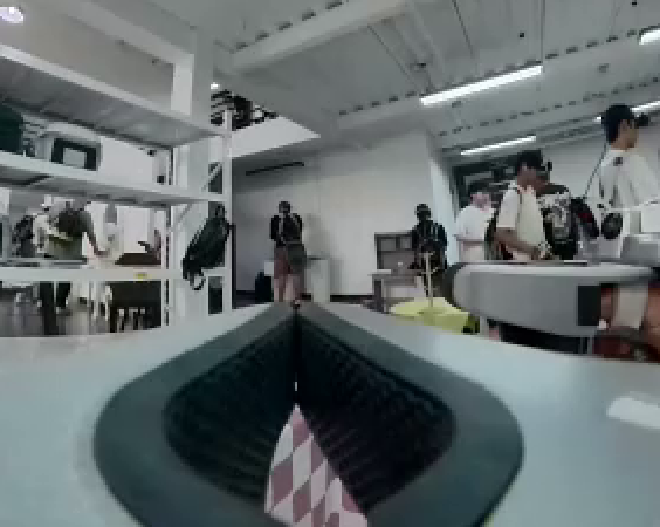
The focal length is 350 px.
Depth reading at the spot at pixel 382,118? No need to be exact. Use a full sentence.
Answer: The camera is separated from the spot at pixel 382,118 by 445 cm.
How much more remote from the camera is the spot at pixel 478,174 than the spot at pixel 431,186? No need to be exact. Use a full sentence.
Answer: Relative to the spot at pixel 431,186, the spot at pixel 478,174 is further back by 107 cm.
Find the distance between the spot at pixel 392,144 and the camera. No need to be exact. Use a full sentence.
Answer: Along the camera's viewing axis, the spot at pixel 392,144 is 556 cm out.
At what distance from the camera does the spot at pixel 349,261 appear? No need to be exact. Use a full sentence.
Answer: In this image, the depth of the spot at pixel 349,261 is roughly 602 cm.
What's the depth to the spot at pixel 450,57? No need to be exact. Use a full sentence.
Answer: The spot at pixel 450,57 has a depth from the camera of 325 cm.
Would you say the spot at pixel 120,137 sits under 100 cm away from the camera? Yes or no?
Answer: No
